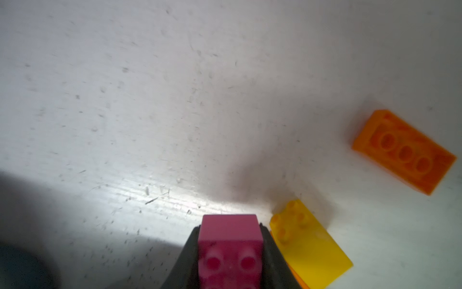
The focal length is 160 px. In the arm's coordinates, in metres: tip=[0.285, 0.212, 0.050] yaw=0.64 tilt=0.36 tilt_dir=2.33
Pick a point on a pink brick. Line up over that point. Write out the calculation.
Pink brick: pixel (228, 247)
Spot straight below the gripper: (228, 234)
Gap right in the picture ≈ 0.001 m
Gap up in the picture ≈ 0.007 m (measured parallel to the ground, though from here the point appears below the landing spot)
Picture right, in the arm's axes = (cos(yaw), sin(yaw)) = (cos(0.64), sin(0.64)) = (0.802, 0.597)
Picture up, in the arm's axes = (-sin(yaw), cos(yaw)) = (-0.597, 0.802)
Move = gap right × picture right + gap up × picture up = 0.001 × (0.802, 0.597) + 0.007 × (-0.597, 0.802) = (-0.003, 0.006) m
New position = tip + move = (0.285, 0.212) + (-0.003, 0.006) = (0.282, 0.218) m
Distance to move = √((-0.003)² + 0.006²) = 0.007 m
Already lined up (within 0.02 m)? 0.007 < 0.02, so yes
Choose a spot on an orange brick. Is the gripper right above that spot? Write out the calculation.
Orange brick: pixel (405, 152)
Spot straight below the gripper: (228, 234)
Gap right in the picture ≈ 0.126 m
Gap up in the picture ≈ 0.040 m
Picture right, in the arm's axes = (cos(yaw), sin(yaw)) = (cos(0.64), sin(0.64)) = (0.802, 0.597)
Picture up, in the arm's axes = (-sin(yaw), cos(yaw)) = (-0.597, 0.802)
Move = gap right × picture right + gap up × picture up = 0.126 × (0.802, 0.597) + 0.040 × (-0.597, 0.802) = (0.077, 0.107) m
New position = tip + move = (0.285, 0.212) + (0.077, 0.107) = (0.362, 0.319) m
Distance to move = √(0.077² + 0.107²) = 0.132 m
Lined up (within 0.02 m)? 0.132 ≥ 0.02, so no
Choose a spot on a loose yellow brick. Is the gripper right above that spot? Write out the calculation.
Loose yellow brick: pixel (307, 245)
Spot straight below the gripper: (228, 234)
Gap right in the picture ≈ 0.050 m
Gap up in the picture ≈ -0.013 m
Picture right, in the arm's axes = (cos(yaw), sin(yaw)) = (cos(0.64), sin(0.64)) = (0.802, 0.597)
Picture up, in the arm's axes = (-sin(yaw), cos(yaw)) = (-0.597, 0.802)
Move = gap right × picture right + gap up × picture up = 0.050 × (0.802, 0.597) + (-0.013) × (-0.597, 0.802) = (0.048, 0.019) m
New position = tip + move = (0.285, 0.212) + (0.048, 0.019) = (0.333, 0.231) m
Distance to move = √(0.048² + 0.019²) = 0.052 m
Lined up (within 0.02 m)? 0.052 ≥ 0.02, so no
